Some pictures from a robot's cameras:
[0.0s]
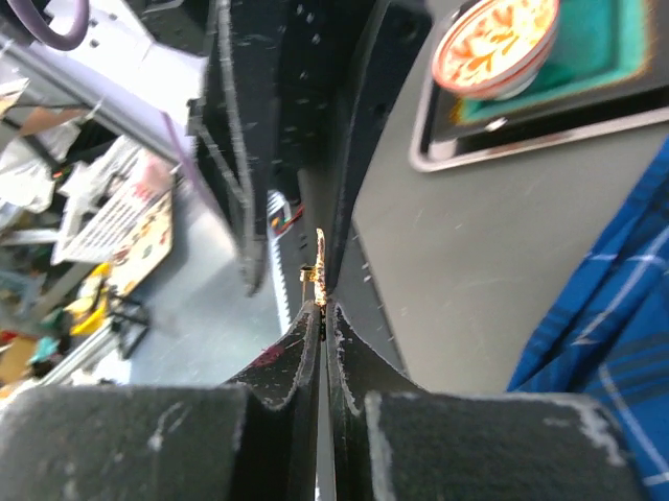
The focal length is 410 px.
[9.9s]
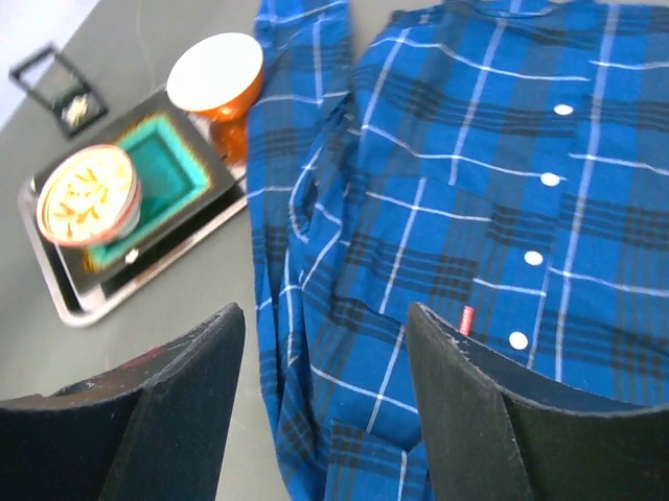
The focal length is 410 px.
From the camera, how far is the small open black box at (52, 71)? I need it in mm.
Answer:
662
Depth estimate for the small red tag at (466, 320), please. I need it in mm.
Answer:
350
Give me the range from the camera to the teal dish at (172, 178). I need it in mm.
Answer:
486
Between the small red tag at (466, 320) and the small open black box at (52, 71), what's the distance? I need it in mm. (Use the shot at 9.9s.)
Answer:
744
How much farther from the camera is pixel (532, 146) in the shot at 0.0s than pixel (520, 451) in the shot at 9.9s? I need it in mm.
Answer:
306
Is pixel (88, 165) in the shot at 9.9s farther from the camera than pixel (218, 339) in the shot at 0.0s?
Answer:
No
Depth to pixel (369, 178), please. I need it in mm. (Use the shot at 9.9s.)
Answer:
419
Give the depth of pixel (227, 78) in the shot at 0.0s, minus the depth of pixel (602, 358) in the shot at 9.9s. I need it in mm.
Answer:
-171
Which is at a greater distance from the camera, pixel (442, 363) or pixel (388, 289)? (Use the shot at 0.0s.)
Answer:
pixel (388, 289)
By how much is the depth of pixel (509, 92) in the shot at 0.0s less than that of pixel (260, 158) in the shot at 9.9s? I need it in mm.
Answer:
73
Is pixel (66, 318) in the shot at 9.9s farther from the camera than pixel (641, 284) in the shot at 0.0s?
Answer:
Yes
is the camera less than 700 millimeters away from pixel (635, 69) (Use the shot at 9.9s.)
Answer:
Yes
